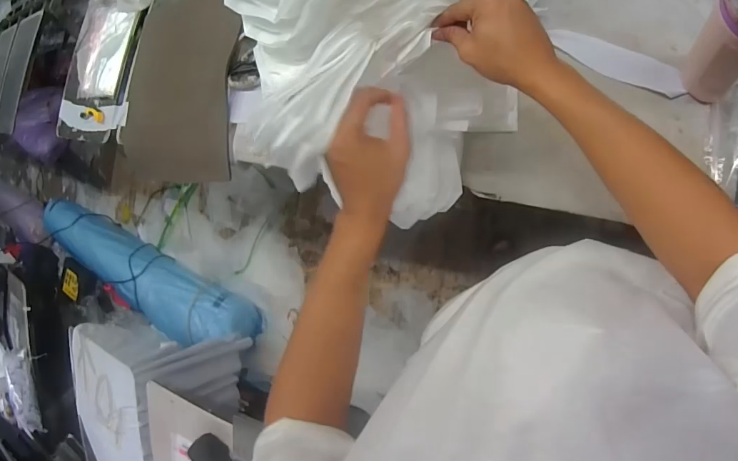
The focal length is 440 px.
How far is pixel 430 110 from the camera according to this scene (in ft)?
1.633

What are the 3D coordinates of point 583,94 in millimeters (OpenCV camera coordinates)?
(173, -114, 320)

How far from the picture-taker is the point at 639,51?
51.6 centimetres

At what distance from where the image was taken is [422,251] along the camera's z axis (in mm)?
1481

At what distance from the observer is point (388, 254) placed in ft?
4.968

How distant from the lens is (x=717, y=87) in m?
0.412

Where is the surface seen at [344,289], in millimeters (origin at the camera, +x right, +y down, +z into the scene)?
(-24, 56, 424)

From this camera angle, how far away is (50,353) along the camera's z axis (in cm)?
200.7

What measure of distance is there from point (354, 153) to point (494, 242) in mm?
1107

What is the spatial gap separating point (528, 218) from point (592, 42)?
0.930 metres

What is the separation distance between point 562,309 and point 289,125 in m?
0.292

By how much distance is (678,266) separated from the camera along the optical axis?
0.289m

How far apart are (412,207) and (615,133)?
0.319m

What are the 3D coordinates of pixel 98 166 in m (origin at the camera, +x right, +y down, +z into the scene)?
(-1.641, -0.359, 2.270)

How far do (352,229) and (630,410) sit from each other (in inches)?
11.46

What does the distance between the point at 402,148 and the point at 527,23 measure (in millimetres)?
163

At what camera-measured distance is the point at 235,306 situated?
1.708m

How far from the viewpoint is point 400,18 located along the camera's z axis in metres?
0.394
